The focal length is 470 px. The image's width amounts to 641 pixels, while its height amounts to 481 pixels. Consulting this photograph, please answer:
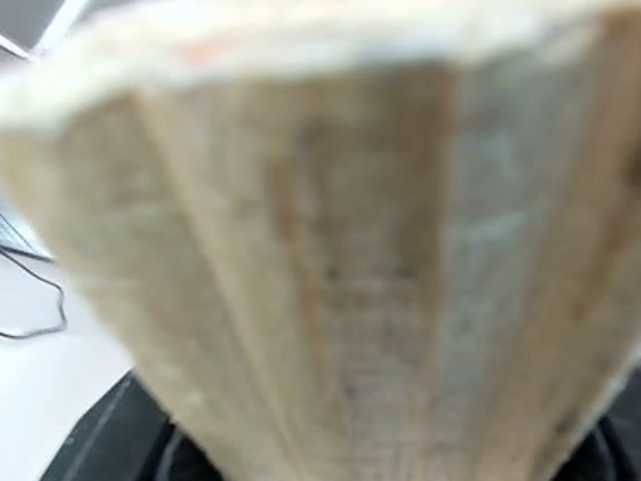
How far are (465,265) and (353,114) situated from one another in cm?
1.9

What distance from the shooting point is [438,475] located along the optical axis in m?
0.06

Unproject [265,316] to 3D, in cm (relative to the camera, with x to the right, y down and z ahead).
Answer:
(-0.6, 0.8, 5.4)

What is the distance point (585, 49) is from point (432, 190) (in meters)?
0.02

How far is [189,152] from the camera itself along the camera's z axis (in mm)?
49

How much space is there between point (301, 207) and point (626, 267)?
3.5cm

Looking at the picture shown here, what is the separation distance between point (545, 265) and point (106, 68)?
0.05 meters

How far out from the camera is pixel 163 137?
50 millimetres

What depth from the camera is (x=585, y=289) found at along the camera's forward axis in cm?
4.8

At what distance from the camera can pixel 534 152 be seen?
44mm

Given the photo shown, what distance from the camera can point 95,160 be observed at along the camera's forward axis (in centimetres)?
5.1

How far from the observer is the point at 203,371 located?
60 millimetres

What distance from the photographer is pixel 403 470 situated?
0.204ft

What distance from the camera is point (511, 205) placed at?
4.5 cm

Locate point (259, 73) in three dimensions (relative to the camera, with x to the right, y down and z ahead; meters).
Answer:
(-0.006, -0.016, 0.046)

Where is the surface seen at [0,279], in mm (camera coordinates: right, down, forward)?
(-451, 56, 738)

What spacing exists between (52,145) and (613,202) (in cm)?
5.6
